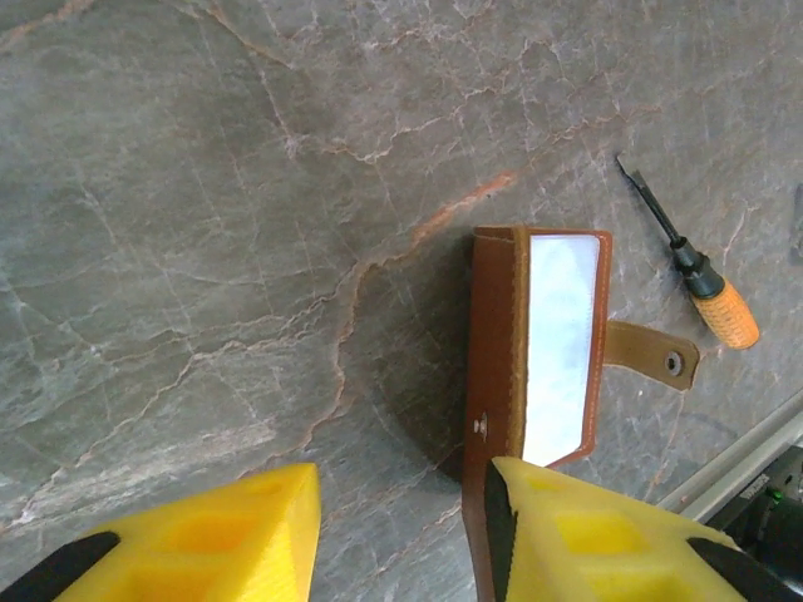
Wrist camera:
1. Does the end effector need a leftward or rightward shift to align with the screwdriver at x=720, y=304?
right
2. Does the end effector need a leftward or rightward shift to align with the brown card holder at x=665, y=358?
right
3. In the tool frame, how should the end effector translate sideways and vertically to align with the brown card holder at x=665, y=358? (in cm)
10.3 right and 3.2 down
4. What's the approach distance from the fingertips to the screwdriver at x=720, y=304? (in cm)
17.5
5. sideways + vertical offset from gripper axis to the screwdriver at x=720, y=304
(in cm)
17.5 right and 4.6 down
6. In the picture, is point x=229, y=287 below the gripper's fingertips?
no
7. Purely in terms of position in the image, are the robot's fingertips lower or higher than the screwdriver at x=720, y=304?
lower
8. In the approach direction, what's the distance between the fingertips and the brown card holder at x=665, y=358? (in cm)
9.6
